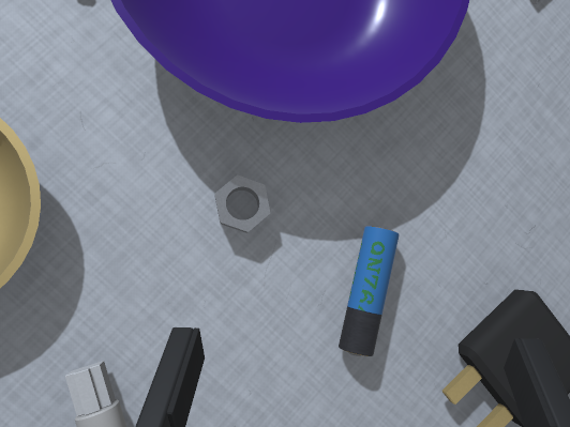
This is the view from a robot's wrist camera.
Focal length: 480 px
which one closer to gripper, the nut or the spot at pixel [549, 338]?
The nut.
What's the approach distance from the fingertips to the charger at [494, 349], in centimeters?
3.2 cm.
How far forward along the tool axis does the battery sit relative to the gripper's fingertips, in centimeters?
3.8 cm.
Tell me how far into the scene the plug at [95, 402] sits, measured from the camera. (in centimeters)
16.4 cm.
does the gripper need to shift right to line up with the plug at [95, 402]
Nope.
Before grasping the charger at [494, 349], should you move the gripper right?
Yep.
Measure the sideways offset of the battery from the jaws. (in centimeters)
Right: 0.7 cm.
